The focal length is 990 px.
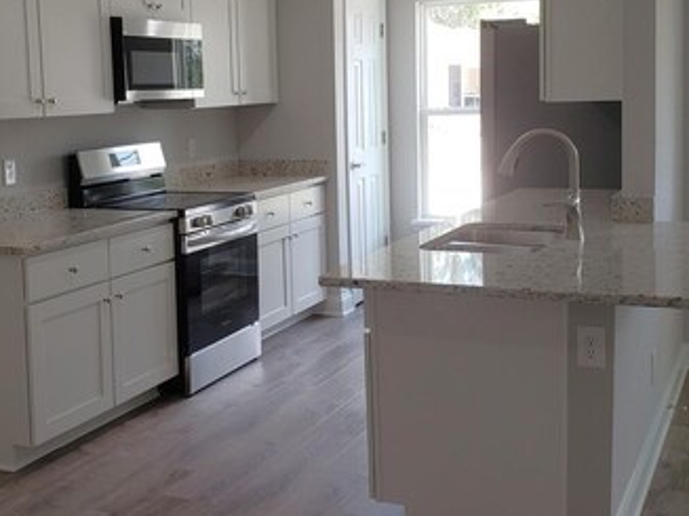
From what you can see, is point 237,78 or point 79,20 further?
point 237,78

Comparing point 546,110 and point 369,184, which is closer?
point 546,110

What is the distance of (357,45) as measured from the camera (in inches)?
246

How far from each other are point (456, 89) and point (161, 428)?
3.45 metres

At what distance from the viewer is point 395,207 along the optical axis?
698 cm

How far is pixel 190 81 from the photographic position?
5114 millimetres

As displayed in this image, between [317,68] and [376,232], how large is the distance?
1271mm

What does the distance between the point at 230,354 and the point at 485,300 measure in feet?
7.65

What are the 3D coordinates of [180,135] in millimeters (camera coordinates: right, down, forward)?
(-961, -714, 5714)

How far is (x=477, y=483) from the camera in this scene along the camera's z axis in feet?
10.2

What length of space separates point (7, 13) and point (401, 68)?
3371mm

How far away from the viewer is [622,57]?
12.8 feet

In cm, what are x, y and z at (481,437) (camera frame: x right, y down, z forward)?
(40, 53, 305)

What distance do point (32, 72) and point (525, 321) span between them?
7.76ft

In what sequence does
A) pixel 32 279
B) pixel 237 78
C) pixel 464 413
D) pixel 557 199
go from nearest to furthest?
pixel 464 413
pixel 32 279
pixel 557 199
pixel 237 78

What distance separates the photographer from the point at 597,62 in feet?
13.0

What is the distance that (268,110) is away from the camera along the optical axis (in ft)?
20.4

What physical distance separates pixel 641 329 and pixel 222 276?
2203 millimetres

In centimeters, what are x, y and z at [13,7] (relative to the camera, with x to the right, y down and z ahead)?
(-136, -103, 393)

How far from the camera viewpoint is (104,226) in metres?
4.09

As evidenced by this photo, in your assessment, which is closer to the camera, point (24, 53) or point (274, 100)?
point (24, 53)

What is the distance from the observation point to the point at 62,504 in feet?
11.5

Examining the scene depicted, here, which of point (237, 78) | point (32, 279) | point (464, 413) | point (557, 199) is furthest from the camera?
point (237, 78)
